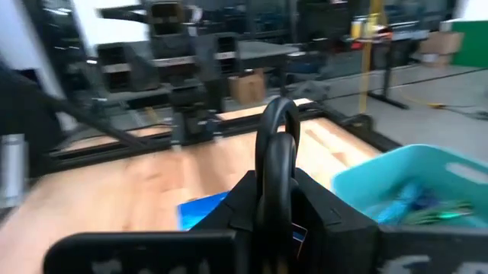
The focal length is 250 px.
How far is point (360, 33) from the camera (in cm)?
242.5
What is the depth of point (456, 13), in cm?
379.9
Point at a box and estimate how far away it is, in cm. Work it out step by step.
Pixel: (248, 87)
Endpoints: (230, 90), (263, 84)
Apparent size = √((263 - 230)² + (90 - 84)²) = 34 px
Real size ≈ 44.7 cm
Depth = focal length × real size / apparent size = 250 × 44.7 / 34 = 328.7 cm
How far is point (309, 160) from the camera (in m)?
0.52
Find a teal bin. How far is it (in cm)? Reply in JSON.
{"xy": [453, 175], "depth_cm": 35.9}
